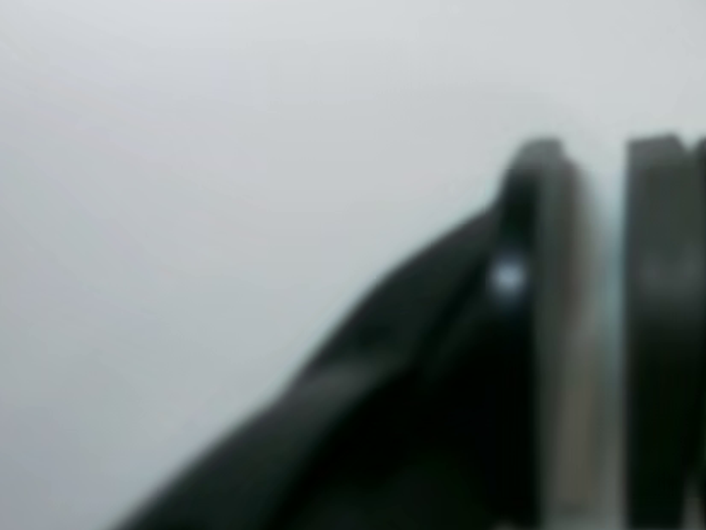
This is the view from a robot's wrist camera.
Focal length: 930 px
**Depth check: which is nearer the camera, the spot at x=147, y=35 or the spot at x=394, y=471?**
spot at x=394, y=471

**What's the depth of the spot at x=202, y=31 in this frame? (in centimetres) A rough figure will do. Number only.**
13

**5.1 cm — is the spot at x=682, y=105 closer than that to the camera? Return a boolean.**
False

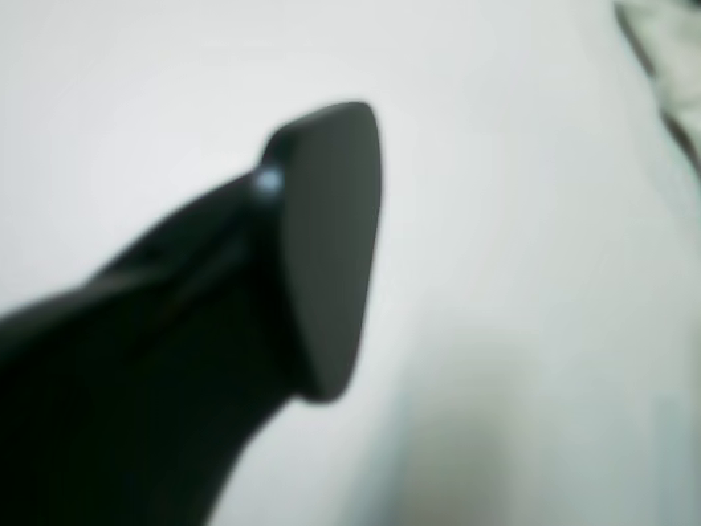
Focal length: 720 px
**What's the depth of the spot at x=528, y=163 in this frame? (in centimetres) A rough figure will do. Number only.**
18

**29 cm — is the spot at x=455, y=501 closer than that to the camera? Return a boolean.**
True

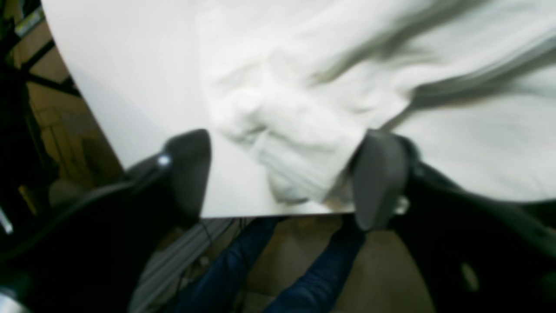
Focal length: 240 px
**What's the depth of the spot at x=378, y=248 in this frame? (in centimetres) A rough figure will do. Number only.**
101

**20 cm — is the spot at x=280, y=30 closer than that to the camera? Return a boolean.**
True

